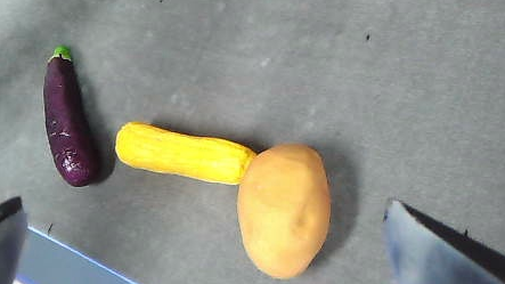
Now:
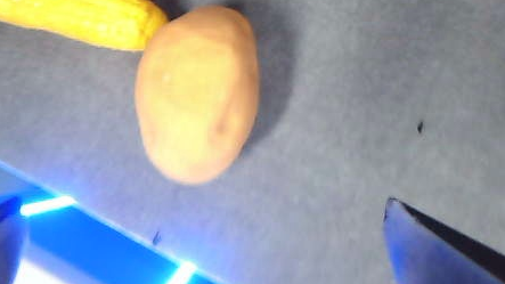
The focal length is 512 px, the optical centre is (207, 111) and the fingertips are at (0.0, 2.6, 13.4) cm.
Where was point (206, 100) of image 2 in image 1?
[288, 200]
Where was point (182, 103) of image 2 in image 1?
[271, 202]
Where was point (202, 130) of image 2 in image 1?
[286, 222]
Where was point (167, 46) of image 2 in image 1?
[260, 165]
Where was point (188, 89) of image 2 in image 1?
[275, 192]
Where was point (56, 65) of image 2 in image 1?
[179, 202]
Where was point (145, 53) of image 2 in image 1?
[244, 178]
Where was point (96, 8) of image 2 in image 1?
[210, 151]
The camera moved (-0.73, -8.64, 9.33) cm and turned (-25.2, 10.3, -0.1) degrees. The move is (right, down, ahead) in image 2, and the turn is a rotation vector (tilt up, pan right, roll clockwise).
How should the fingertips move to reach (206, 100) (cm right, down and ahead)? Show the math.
Same point in image 1: (288, 200)
Lens distortion: small
Without the rotation = (288, 200) rotated by (25.2, -10.3, 0.1) degrees = (195, -30)
Parallax in y = -30 - 100 = -130 px
Pixels from centre = -30 - 111 = -141 px
Depth = (focal length · move down - pixels from centre · move ahead) / parallax = (512 · (-8.64) - (-141) · 9.33) / (-130) = (-4423.68 - (-1315.53)) / (-130) = -3108.15 / (-130) = 23.9 cm
Right of the camera = (x - centre x) · depth / focal length = (206 - 207) · 23.9 / 512 = 0.0 cm
Down from the camera = (y - centre y) · depth / focal length = (100 - 111) · 23.9 / 512 = -0.5 cm
From the fingertips = (right, down, depth) - fingertips = (0.0, -0.5, 23.9) - (0.0, 2.6, 13.4) = (0.0, -3.1, 10.5) cm
Between the fingers? no
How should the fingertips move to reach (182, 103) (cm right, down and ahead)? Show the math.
Same point in image 1: (271, 202)
Lens distortion: small
Without the rotation = (271, 202) rotated by (25.2, -10.3, 0.1) degrees = (177, -28)
Parallax in y = -28 - 103 = -131 px
Pixels from centre = -28 - 111 = -139 px
Depth = (focal length · move down - pixels from centre · move ahead) / parallax = (512 · (-8.64) - (-139) · 9.33) / (-131) = (-4423.68 - (-1296.87)) / (-131) = -3126.81 / (-131) = 23.9 cm
Right of the camera = (x - centre x) · depth / focal length = (182 - 207) · 23.9 / 512 = -1.2 cm
Down from the camera = (y - centre y) · depth / focal length = (103 - 111) · 23.9 / 512 = -0.4 cm
From the fingertips = (right, down, depth) - fingertips = (-1.2, -0.4, 23.9) - (0.0, 2.6, 13.4) = (-1.2, -3.0, 10.5) cm
Between the fingers? no
